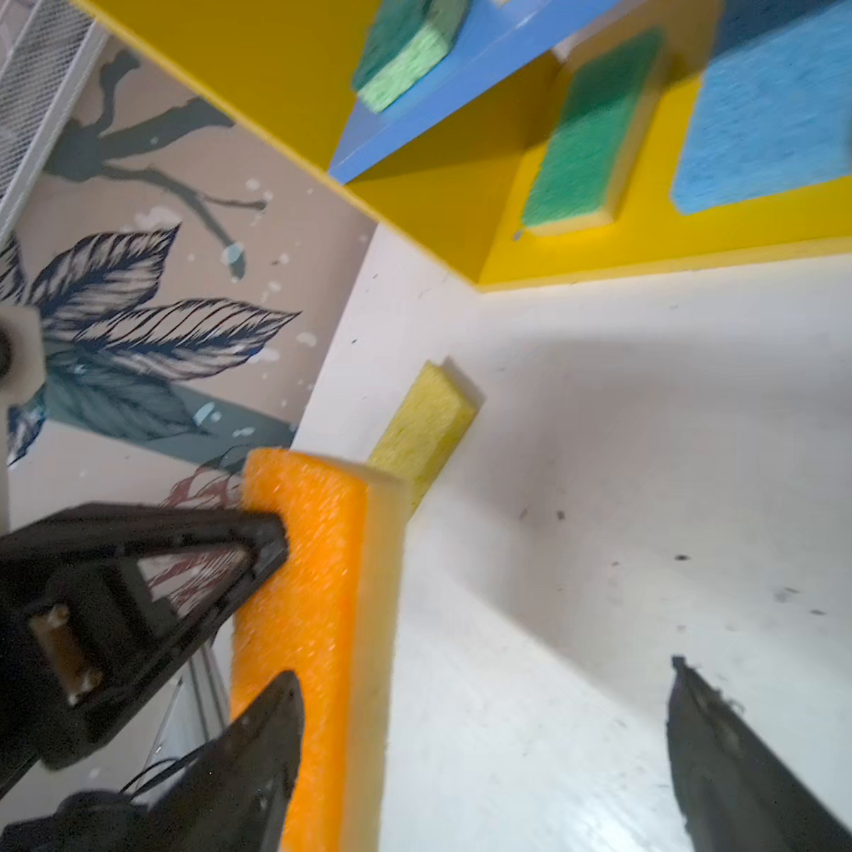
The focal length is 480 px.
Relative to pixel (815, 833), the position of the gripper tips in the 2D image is higher.
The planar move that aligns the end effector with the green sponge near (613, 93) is 8 centimetres to the right and 12 centimetres up.
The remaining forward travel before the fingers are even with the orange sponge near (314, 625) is 4 centimetres.
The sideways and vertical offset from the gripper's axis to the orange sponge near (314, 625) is 5 centimetres to the left and 3 centimetres down.
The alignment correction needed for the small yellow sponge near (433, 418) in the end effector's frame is 4 centimetres to the left and 7 centimetres down.
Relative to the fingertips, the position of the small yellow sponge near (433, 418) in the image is higher.
